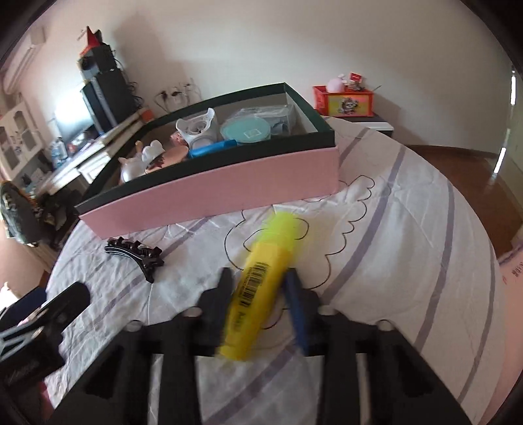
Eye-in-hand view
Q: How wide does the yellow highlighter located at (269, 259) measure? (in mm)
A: 23 mm
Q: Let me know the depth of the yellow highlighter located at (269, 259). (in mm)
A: 117 mm
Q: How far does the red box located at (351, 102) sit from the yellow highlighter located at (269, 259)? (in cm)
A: 118.1 cm
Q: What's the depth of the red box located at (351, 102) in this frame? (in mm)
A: 901 mm
